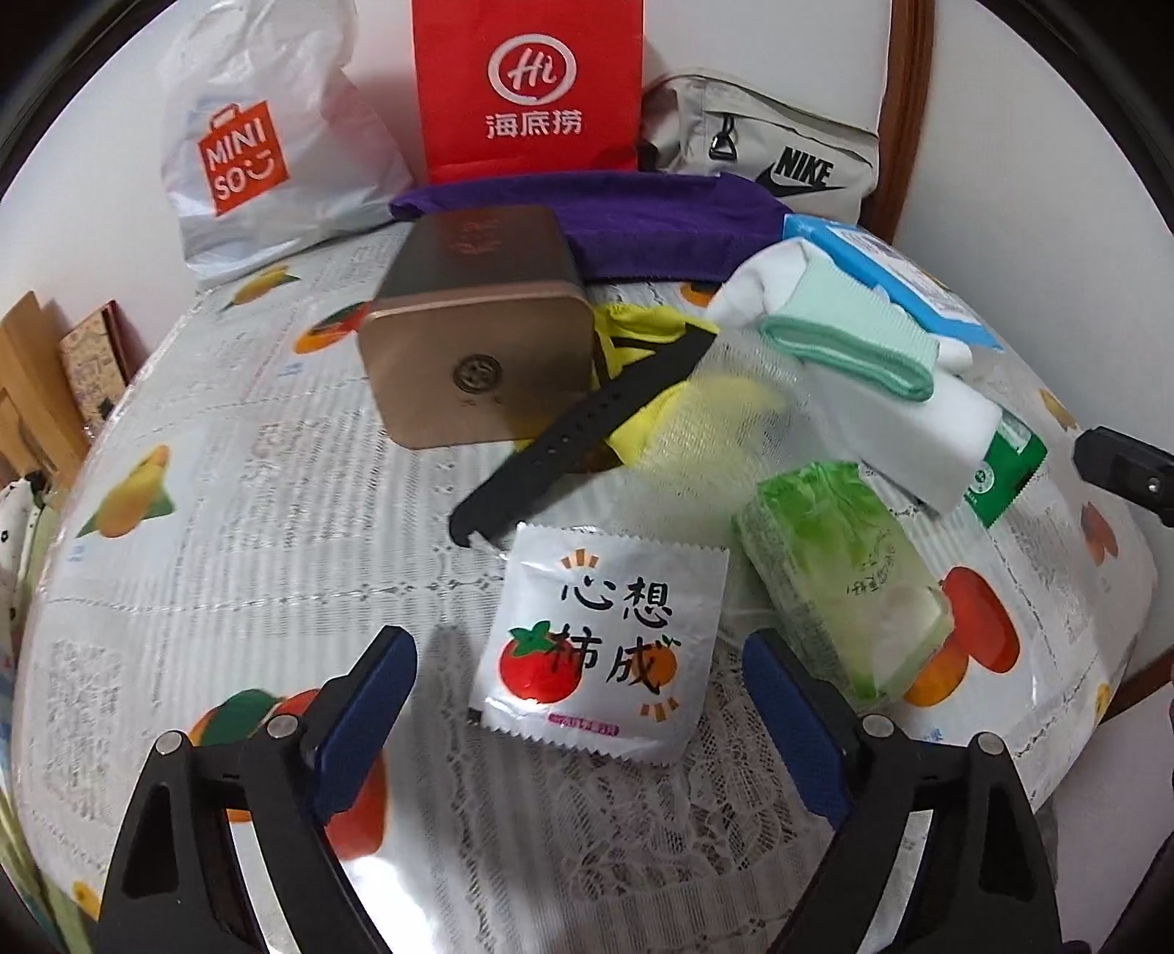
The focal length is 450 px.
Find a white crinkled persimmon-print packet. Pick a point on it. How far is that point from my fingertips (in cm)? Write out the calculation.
Where the fingertips would meet: at (578, 627), depth ≈ 13.1 cm
White crinkled persimmon-print packet: at (596, 657), depth ≈ 11.5 cm
Forward = object depth - fingertip depth = 11.5 - 13.1 = -1.6 cm
Right of the fingertips ≈ 0.5 cm
Down from the fingertips ≈ 0.4 cm
Straight-line distance = √(forward² + right² + down²) = √((-1.6)² + 0.5² + 0.4²) = 1.7 cm
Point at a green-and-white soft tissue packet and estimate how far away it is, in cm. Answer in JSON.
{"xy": [862, 607], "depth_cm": 10.8}
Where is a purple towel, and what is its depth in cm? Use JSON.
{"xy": [711, 233], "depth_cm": 24.9}
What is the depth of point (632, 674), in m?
0.11
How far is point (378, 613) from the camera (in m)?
0.13
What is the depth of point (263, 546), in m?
0.14
